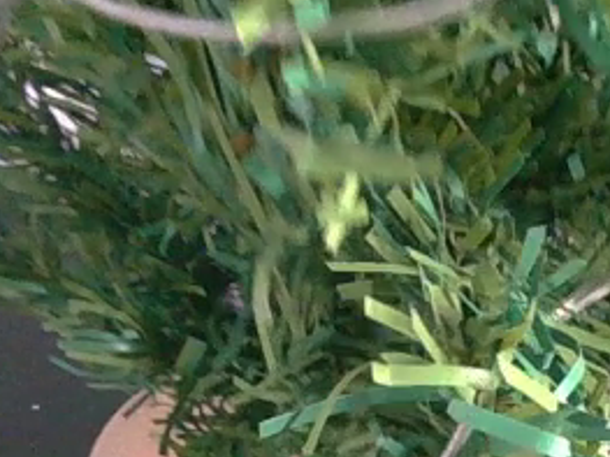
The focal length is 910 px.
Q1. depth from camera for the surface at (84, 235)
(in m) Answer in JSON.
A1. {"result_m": 0.195}

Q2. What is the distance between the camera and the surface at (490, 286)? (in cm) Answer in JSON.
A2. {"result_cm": 11.0}

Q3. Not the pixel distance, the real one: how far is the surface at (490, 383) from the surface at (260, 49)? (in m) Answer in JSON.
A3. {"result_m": 0.048}

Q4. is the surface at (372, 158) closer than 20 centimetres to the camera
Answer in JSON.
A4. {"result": true}

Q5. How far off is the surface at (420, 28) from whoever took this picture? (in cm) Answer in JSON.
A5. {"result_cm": 8.3}

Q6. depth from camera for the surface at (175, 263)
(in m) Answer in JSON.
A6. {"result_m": 0.197}

